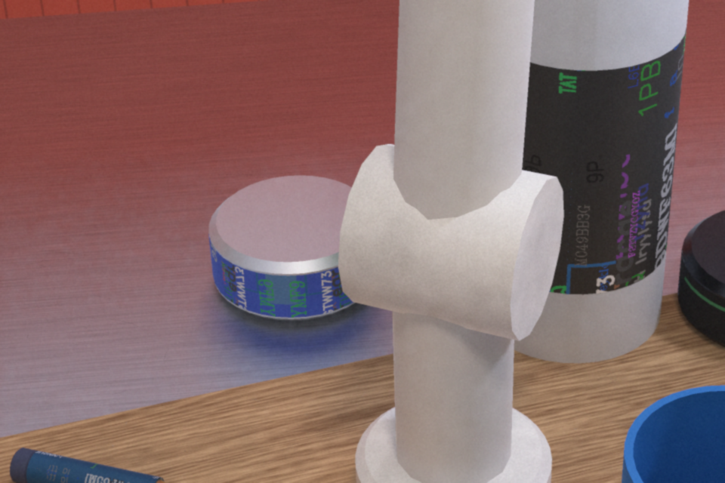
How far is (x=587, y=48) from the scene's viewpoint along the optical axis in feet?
2.205

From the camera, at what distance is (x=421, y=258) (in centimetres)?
58.2

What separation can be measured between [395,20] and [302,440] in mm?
407

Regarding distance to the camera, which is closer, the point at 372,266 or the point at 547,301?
the point at 372,266

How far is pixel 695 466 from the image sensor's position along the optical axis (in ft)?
1.949

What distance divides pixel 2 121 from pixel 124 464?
32.1cm

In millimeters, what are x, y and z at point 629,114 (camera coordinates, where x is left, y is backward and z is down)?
(-113, -693, -54)

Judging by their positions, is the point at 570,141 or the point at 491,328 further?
the point at 570,141

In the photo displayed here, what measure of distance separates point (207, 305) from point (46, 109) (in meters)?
0.228

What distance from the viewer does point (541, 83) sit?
687mm

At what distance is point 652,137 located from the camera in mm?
707

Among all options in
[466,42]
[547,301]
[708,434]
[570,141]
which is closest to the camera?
[466,42]

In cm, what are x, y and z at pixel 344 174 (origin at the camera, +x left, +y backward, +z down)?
(1.0, -90.9, -3.7)

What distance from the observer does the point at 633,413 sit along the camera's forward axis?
28.95 inches

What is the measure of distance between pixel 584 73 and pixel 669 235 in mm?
196

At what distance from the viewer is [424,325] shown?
606 millimetres

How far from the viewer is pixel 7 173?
92.1cm
